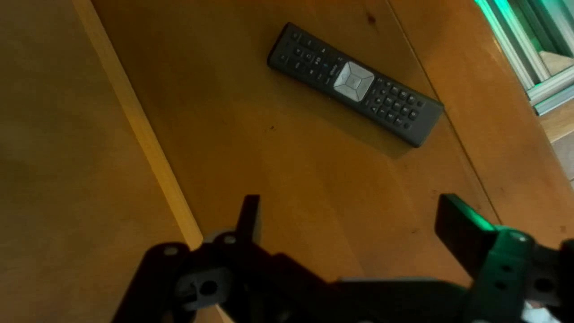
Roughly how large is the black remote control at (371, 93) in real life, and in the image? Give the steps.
Actual span ≈ 19.2 cm
Edges: (276, 41), (432, 127)
Apparent span = √((432 − 276)² + (127 − 41)²) = 178 px
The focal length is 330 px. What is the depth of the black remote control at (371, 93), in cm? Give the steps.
Distance = focal length × actual span ÷ apparent span = 330 × 19.2 ÷ 178 = 35.6 cm
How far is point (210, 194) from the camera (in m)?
0.39
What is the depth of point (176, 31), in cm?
39.0
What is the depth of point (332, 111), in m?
0.37
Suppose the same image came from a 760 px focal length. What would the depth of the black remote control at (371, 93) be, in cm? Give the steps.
Distance = focal length × actual span ÷ apparent span = 760 × 19.2 ÷ 178 = 82.0 cm
